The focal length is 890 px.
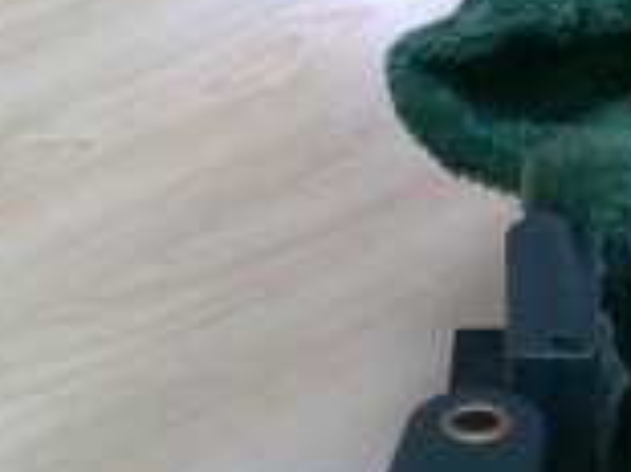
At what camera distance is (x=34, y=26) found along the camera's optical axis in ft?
1.033

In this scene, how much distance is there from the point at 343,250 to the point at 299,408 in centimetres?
4.7

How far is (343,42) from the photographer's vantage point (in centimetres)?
29.4

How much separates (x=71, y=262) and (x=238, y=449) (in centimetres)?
7.4

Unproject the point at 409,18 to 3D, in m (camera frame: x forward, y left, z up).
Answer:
(0.297, -0.032, 0.073)

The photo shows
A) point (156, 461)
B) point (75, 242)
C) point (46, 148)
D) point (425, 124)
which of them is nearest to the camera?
point (425, 124)

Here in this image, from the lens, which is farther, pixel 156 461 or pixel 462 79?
pixel 156 461

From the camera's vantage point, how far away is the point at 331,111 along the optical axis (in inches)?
10.91

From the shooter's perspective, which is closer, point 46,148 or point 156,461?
point 156,461

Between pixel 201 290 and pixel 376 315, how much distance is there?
0.047m

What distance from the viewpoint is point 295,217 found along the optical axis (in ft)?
0.838

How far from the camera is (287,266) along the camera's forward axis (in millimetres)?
247

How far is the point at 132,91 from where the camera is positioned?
292mm

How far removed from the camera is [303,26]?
0.300 m

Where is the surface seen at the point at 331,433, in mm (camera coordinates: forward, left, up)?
(217, -5, -48)

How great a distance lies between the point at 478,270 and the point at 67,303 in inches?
4.25

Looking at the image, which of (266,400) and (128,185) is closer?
(266,400)

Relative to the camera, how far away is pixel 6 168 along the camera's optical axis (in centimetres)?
27.9

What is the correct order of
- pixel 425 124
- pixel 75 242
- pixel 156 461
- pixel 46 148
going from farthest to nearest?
1. pixel 46 148
2. pixel 75 242
3. pixel 156 461
4. pixel 425 124

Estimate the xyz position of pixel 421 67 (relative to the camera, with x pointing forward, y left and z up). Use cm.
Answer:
(14.6, -1.8, 2.8)

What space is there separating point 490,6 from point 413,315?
10.8 centimetres

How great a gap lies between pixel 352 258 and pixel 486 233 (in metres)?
0.038

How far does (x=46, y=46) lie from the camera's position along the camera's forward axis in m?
0.308
